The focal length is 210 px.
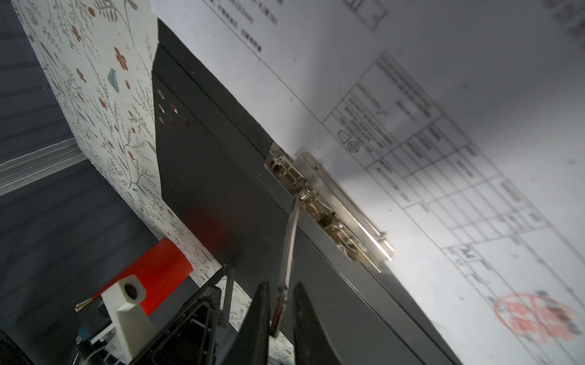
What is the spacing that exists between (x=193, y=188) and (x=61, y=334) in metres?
0.562

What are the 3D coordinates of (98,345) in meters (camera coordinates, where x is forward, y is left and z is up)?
(0.213, 0.191, -0.164)

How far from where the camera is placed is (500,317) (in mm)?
90

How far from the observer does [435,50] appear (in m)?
0.060

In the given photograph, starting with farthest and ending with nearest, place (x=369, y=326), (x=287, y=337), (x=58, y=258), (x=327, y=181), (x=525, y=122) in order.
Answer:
1. (x=58, y=258)
2. (x=287, y=337)
3. (x=369, y=326)
4. (x=327, y=181)
5. (x=525, y=122)

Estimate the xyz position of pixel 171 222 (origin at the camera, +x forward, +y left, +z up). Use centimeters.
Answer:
(38.3, 20.6, -7.8)

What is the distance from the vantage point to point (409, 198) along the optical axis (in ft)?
0.287

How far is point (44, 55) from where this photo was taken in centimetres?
31.1

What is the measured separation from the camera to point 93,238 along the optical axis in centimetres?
54.7

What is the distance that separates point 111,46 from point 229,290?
0.286 meters

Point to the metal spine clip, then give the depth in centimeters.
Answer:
[329,208], 11.7 centimeters

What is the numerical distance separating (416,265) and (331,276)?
0.212 ft

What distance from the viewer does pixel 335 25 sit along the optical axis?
7.1cm

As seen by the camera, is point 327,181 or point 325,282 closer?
point 327,181

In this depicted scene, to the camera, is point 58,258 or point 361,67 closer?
point 361,67

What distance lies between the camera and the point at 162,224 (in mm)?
439

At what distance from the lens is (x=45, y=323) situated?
453mm

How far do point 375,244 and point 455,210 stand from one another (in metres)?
0.042
